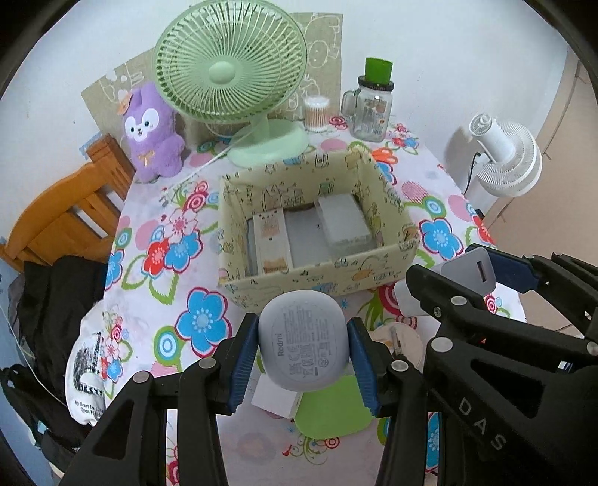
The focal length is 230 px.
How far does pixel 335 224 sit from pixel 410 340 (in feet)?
0.581

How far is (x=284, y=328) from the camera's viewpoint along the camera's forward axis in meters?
0.106

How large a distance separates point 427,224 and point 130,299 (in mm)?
509

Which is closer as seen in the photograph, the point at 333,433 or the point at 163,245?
the point at 333,433

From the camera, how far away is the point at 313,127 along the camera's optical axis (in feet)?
1.511

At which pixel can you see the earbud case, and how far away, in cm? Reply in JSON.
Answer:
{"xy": [304, 340], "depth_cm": 10.4}

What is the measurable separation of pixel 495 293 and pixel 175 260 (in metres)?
0.522

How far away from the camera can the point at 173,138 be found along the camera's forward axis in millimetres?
380

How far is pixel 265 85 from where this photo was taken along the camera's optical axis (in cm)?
23.7

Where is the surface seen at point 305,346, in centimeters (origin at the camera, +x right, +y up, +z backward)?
(0.2, -4.0, -10.3)

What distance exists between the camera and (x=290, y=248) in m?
0.319

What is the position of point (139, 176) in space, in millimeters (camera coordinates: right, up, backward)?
(-376, 196, -410)

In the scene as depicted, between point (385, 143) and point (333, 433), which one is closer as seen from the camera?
point (333, 433)

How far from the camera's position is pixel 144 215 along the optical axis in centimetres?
38.3

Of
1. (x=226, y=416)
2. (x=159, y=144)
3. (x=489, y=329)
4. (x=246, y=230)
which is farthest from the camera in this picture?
(x=159, y=144)

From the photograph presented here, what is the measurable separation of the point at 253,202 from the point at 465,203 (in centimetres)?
39.6

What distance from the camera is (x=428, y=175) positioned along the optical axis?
1.284ft

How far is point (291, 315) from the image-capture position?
10.8 cm
